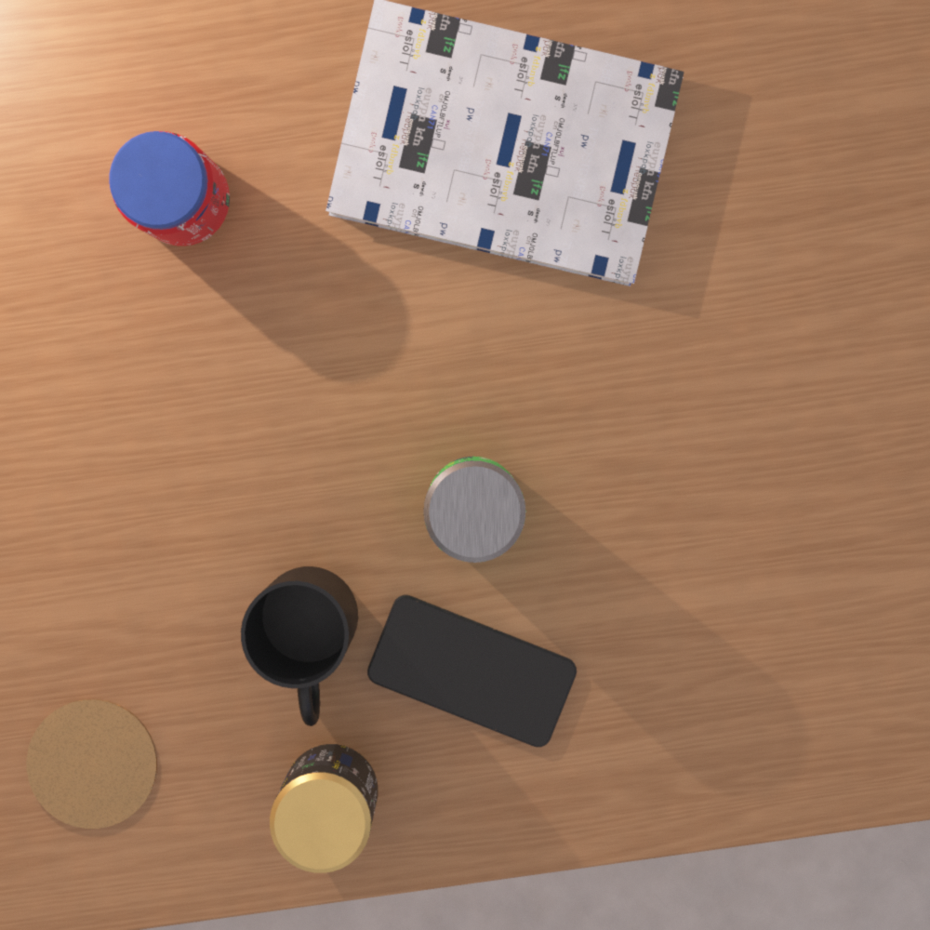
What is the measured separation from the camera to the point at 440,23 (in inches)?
48.94

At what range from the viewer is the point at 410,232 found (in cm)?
127.6

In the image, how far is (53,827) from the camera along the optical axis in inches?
50.93

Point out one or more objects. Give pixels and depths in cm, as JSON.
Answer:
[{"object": "can", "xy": [325, 808], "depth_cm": 118.2}]

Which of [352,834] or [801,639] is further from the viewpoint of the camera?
[801,639]

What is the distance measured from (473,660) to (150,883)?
31.4 centimetres

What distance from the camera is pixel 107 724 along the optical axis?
4.221 ft

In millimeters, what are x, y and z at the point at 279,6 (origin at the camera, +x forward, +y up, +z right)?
(1271, 358, -145)

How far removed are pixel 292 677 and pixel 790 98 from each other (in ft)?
1.938

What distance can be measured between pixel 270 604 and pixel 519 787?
24.5 cm

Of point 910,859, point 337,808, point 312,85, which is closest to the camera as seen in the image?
point 337,808

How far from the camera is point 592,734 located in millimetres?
1291

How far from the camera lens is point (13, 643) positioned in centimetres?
128.8

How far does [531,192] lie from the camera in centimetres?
124.8

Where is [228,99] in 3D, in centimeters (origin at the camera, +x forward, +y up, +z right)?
(127.3, 28.7, -18.5)

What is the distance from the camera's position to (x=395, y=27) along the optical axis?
1243 millimetres

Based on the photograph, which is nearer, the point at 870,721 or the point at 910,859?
the point at 870,721

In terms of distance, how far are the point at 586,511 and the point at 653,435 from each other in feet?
0.263
